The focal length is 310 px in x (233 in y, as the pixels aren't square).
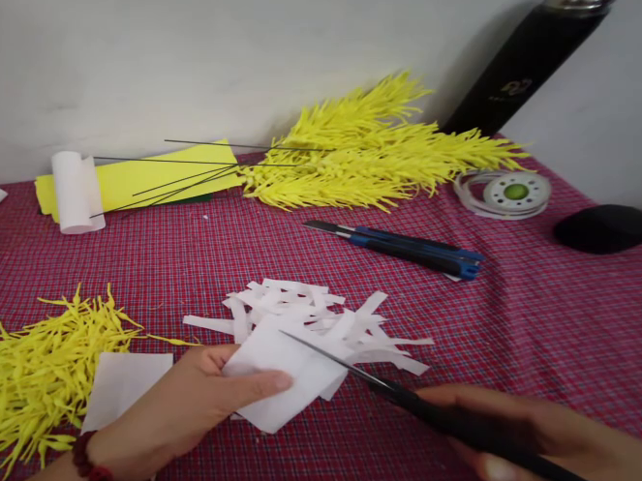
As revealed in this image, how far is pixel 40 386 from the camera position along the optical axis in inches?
7.38

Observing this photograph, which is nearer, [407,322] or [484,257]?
[407,322]

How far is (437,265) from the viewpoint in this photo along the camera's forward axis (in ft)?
1.25

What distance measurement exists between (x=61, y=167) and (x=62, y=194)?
57 millimetres

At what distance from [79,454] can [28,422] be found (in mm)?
101

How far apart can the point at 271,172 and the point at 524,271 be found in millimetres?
306

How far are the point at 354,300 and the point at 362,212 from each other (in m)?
0.16

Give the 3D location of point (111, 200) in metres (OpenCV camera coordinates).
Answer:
(-0.263, -0.074, 0.341)

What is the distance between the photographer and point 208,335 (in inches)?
10.86

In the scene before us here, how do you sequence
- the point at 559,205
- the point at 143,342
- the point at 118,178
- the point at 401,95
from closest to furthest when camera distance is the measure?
the point at 143,342 < the point at 118,178 < the point at 401,95 < the point at 559,205

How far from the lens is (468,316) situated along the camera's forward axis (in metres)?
0.35

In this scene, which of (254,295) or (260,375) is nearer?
(260,375)

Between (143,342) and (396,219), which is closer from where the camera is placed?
(143,342)

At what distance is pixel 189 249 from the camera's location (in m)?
0.34

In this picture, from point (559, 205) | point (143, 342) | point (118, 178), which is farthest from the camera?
point (559, 205)

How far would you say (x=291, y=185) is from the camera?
1.304ft

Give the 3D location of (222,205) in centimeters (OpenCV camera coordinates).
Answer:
(-12.8, -6.3, 39.7)

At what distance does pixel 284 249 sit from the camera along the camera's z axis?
1.201 feet

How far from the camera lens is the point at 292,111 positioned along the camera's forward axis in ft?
1.49

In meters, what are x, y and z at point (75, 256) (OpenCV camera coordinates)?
(-0.293, 0.023, 0.304)

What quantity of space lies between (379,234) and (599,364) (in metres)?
0.22

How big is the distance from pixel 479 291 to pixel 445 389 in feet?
0.54

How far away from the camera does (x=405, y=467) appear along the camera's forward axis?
9.69 inches
